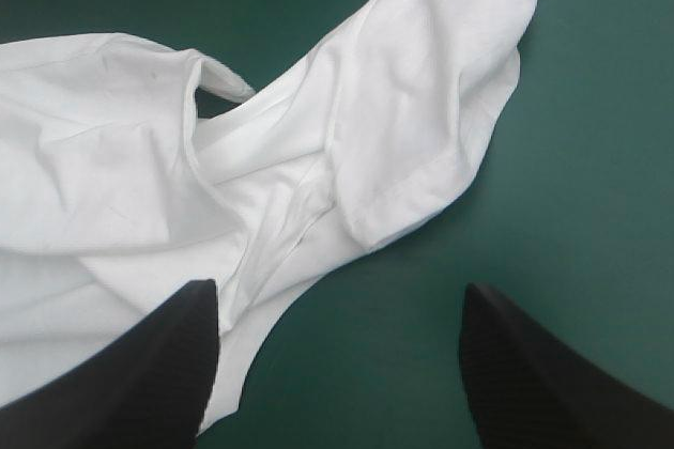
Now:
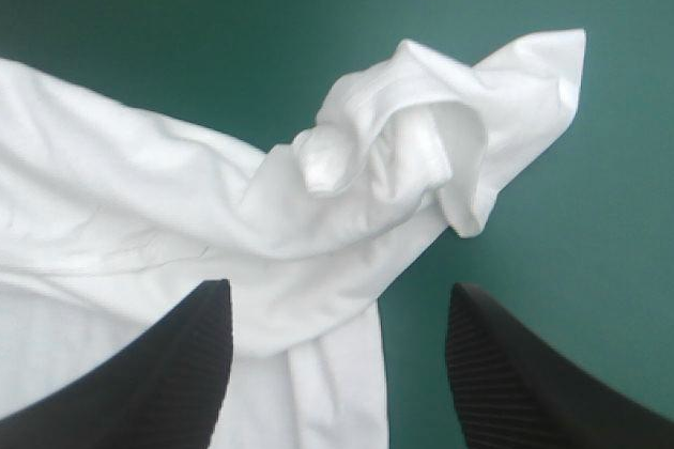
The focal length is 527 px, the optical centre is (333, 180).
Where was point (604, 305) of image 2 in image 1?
[621, 192]
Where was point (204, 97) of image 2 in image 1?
[247, 50]
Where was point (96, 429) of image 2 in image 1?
on the gripper
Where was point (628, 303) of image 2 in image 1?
[644, 188]
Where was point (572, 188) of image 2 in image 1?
[581, 89]
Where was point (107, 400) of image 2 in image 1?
on the gripper
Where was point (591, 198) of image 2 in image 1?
[599, 96]
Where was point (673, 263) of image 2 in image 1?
out of view
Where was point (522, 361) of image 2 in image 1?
on the gripper
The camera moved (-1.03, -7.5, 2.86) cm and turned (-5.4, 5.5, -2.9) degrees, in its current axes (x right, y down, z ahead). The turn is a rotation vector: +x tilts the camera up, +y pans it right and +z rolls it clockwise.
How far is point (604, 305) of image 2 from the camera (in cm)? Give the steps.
Match in image 1: (621, 192)
Lens distortion: small
With the camera's turn undone = (621, 192) rotated by (5.4, -5.5, 2.9) degrees = (559, 156)
Parallax in y = 156 - 305 = -149 px
Pixels from centre = 156 - 180 = -24 px
Depth = (focal length * move down - pixels from centre * move ahead) / parallax = (527 * (-7.5) - (-24) * 2.86) / (-149) = (-3952.5 - (-68.64)) / (-149) = -3883.86 / (-149) = 26.1 cm
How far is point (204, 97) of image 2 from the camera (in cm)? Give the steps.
Match in image 1: (247, 50)
Lens distortion: small
With the camera's turn undone = (247, 50) rotated by (5.4, -5.5, 2.9) degrees = (199, -13)
Parallax in y = -13 - 97 = -110 px
Pixels from centre = -13 - 180 = -193 px
Depth = (focal length * move down - pixels from centre * move ahead) / parallax = (527 * (-7.5) - (-193) * 2.86) / (-110) = (-3952.5 - (-551.98)) / (-110) = -3400.52 / (-110) = 30.9 cm
